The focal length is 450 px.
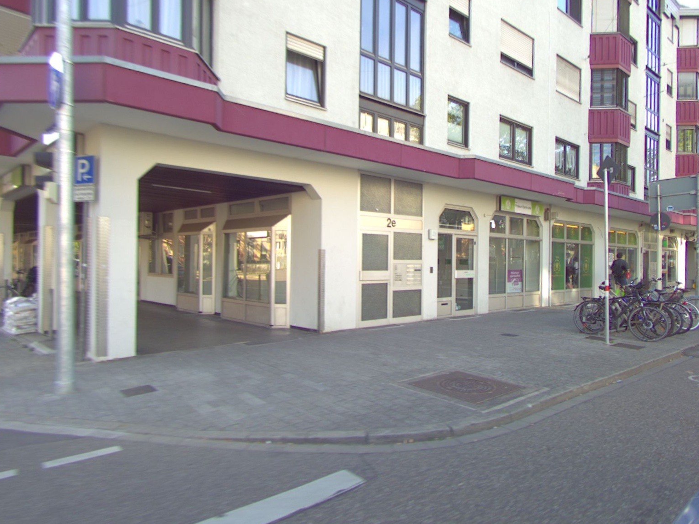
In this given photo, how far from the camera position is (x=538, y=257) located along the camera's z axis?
15.1 meters

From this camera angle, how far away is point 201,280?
40.0ft

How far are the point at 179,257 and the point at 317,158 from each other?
6198 millimetres

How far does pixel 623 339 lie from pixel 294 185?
23.3ft

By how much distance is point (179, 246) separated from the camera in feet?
42.9

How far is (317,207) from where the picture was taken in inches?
367

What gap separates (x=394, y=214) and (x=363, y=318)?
2.44 m

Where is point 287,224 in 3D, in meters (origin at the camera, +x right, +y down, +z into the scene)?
(-1.36, -0.80, 9.95)

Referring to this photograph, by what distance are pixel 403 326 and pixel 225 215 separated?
5.49 m

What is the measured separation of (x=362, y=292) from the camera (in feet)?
32.5

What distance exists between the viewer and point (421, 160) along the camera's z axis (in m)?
9.62

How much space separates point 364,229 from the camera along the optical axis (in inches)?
391

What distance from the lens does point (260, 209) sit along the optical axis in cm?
1258

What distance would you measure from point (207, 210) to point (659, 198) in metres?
14.2

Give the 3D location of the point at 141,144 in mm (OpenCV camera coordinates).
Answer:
(-3243, -1756, 7094)

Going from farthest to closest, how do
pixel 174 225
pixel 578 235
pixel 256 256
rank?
1. pixel 578 235
2. pixel 174 225
3. pixel 256 256

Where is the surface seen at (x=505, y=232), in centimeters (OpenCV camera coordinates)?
(471, -85, 1349)

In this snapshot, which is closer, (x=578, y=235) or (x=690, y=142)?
(x=578, y=235)

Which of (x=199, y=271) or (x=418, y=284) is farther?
(x=199, y=271)

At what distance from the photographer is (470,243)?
1278 cm

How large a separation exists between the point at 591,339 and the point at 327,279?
5.25 meters

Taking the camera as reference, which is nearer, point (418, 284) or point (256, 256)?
point (418, 284)

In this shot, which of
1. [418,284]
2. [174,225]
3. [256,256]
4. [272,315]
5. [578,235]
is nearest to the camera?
[272,315]
